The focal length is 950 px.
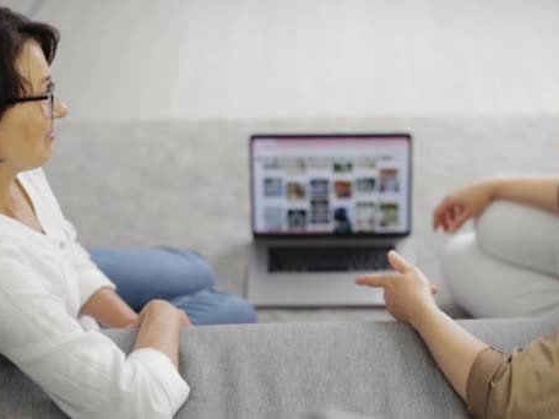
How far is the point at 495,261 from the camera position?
213 centimetres

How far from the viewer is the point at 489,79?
3603mm

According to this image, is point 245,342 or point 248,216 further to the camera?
point 248,216

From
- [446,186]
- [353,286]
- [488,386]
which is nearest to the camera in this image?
[488,386]

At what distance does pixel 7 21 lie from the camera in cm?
123

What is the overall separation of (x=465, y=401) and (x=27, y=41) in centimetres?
74

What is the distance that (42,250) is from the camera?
130 cm

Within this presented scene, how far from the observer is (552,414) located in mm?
1198

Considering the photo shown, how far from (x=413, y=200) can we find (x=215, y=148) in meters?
0.67

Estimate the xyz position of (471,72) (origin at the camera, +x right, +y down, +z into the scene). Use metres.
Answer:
(0.74, -0.53, 3.66)

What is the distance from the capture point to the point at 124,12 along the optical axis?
4.18m

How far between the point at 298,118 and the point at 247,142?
263 mm

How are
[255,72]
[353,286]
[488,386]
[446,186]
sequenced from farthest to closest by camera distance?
1. [255,72]
2. [446,186]
3. [353,286]
4. [488,386]

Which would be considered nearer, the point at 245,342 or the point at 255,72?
the point at 245,342

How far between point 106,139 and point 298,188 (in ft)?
2.85

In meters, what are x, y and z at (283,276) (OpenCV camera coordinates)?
(0.01, 0.18, 2.52)

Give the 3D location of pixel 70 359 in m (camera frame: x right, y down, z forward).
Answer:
(-0.25, 0.18, 1.17)

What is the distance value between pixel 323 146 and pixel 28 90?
141 cm

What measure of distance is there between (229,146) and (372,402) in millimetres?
1919

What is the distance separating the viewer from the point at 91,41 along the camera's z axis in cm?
392

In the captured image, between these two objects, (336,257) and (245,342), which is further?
(336,257)

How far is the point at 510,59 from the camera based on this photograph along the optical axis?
3.79 metres

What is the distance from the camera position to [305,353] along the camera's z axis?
133cm
